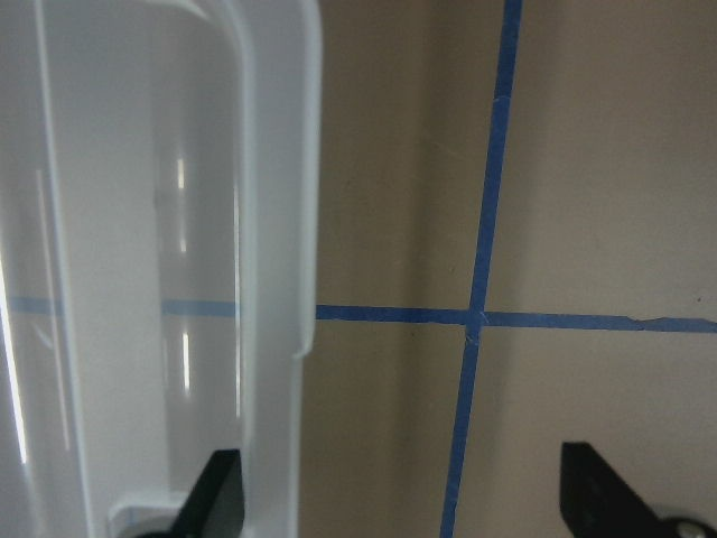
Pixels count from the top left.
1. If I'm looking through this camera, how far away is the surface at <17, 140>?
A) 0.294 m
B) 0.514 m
A) 0.294 m
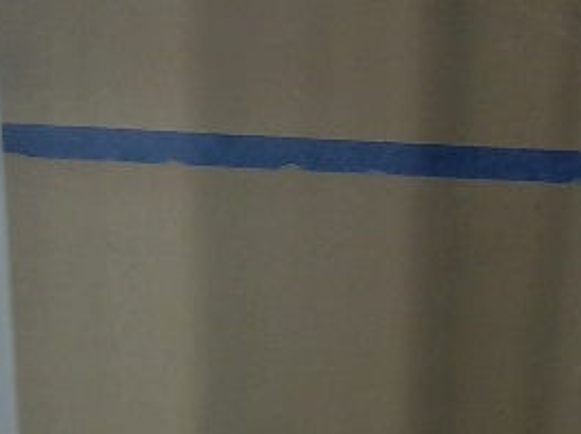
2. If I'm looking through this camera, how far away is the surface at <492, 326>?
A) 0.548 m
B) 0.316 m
B) 0.316 m
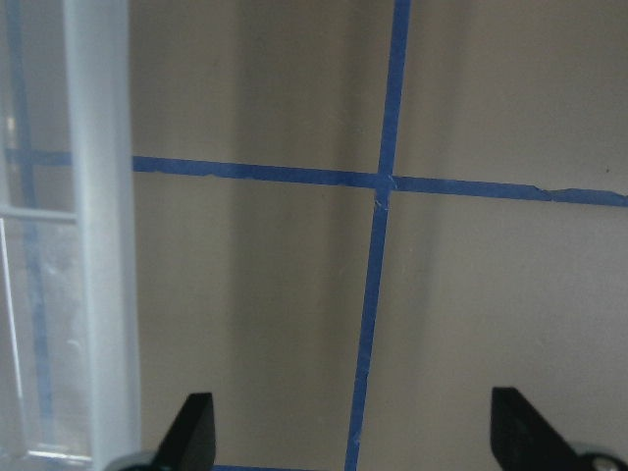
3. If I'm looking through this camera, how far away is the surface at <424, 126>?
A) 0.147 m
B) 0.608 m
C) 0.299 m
C) 0.299 m
